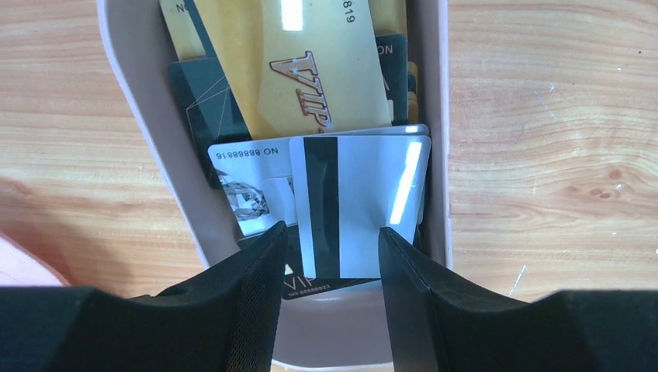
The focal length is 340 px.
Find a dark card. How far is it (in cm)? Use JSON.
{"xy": [391, 43], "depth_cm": 11.1}
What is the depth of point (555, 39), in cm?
13.1
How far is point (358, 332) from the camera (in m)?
0.176
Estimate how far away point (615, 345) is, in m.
0.031
